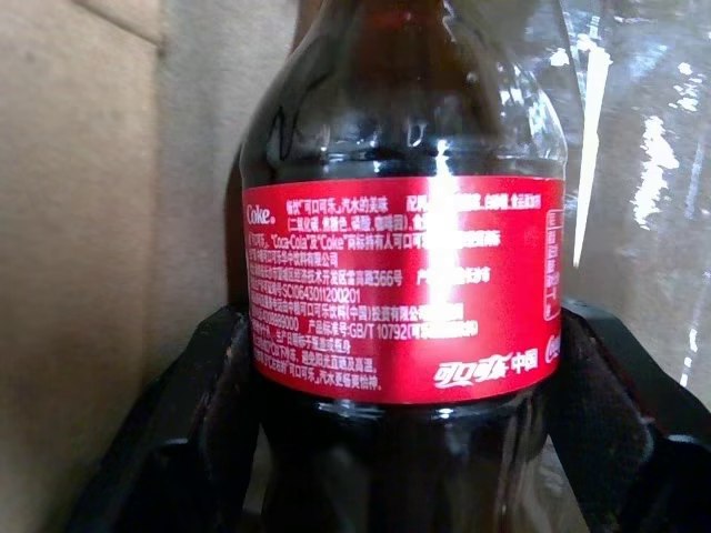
Grasp planning: width of the red label?
=> Best guess: 3.2 cm.
How big is the red label along its longest side?
=> About 5.2 cm, I think.
